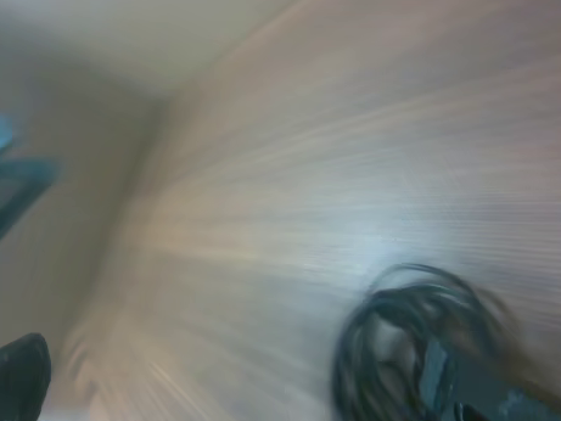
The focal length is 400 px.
Is the camera more than 60 centimeters away from the point at 118,217? Yep.
Depth reading at the point at 234,96? 58.6 centimeters.
Which of the two, the point at 20,17 or the point at 470,17, is further from the camera? The point at 20,17.
From where this photo was taken, how far away is the point at 65,324? 85.3 centimeters.
How far is the point at 469,16 from where the picture was taken? 29.2 centimeters.
How far back from the lens is the point at 26,352? 7.9 centimeters.
